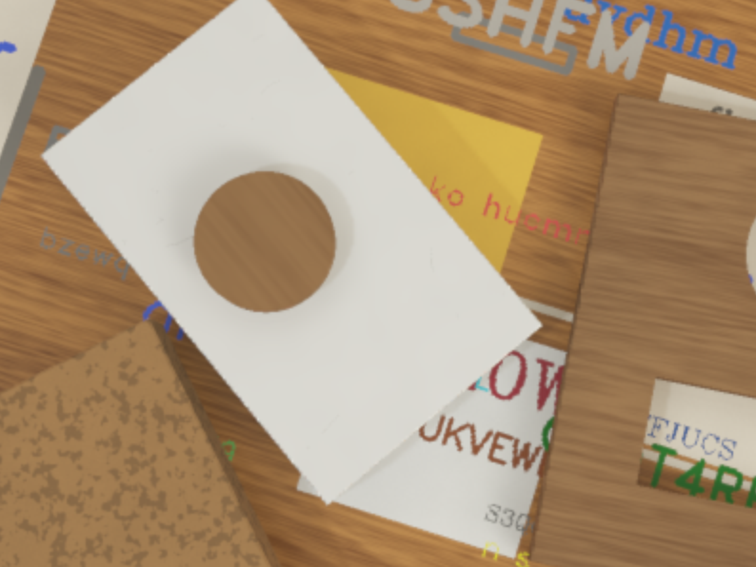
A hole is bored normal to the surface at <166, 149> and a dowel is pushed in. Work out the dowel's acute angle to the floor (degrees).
90
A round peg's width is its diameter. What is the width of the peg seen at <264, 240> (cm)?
4
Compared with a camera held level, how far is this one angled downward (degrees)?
83
